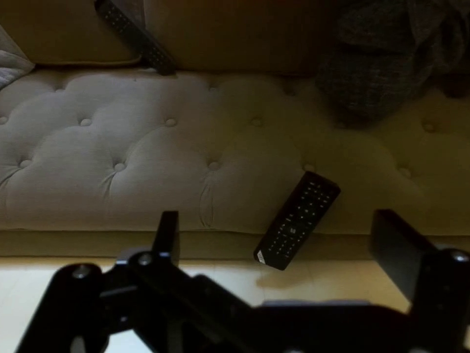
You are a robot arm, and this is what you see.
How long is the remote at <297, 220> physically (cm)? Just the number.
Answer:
16.1
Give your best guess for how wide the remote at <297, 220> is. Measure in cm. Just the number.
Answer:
5.8
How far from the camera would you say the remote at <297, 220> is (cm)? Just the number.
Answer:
52.4
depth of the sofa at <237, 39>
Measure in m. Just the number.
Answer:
0.700
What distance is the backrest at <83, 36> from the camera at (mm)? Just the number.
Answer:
708
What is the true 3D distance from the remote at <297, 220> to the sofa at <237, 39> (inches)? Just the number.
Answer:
15.1
